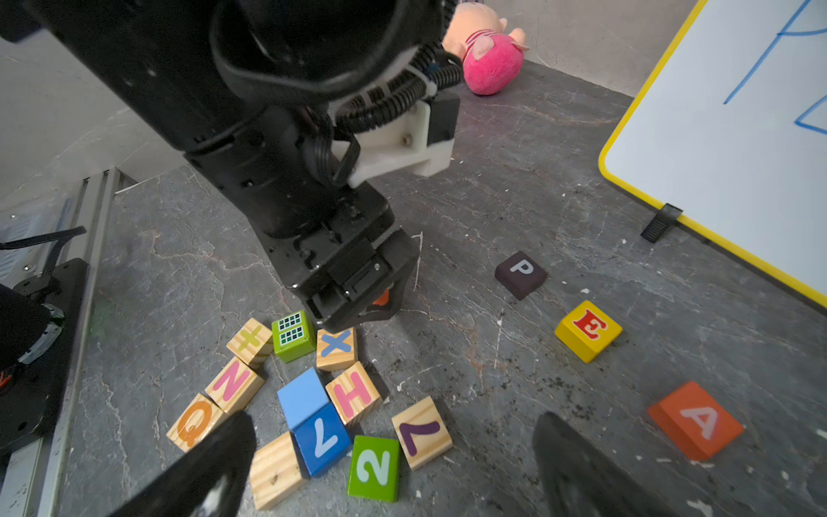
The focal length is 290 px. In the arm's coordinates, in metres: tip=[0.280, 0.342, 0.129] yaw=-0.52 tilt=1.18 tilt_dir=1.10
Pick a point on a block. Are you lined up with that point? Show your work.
Block: at (695, 421)
Spot straight below the gripper: (418, 472)
Error right in the picture ≈ 0.165 m
Error up in the picture ≈ 0.022 m
Picture right, in the arm's axes = (cos(yaw), sin(yaw)) = (cos(-0.52), sin(-0.52)) = (0.868, -0.497)
Picture up, in the arm's axes = (-sin(yaw), cos(yaw)) = (0.497, 0.868)
Move = error right · picture right + error up · picture up = 0.165 · (0.868, -0.497) + 0.022 · (0.497, 0.868) = (0.154, -0.063) m
Goal = tip + move = (0.280, 0.342) + (0.154, -0.063) = (0.434, 0.279) m
Distance to move = √(0.154² + (-0.063)²) = 0.166 m
Lined up (within 0.02 m)? 0.166 ≥ 0.02, so no
